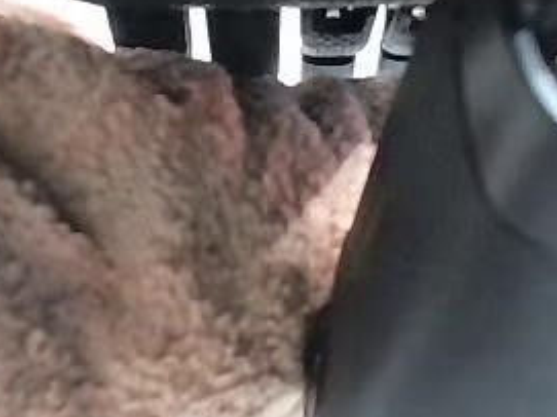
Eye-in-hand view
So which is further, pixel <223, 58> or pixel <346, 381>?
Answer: Pixel <223, 58>
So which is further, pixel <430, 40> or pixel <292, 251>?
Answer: Pixel <292, 251>
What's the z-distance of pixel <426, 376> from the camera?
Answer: Roughly 7.2 cm
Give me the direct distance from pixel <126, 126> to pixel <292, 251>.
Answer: Roughly 2.7 cm
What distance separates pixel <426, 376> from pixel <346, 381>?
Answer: Roughly 1.2 cm
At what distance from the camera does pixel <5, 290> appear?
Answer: Roughly 7.7 cm
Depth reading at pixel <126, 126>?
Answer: Roughly 7.8 cm
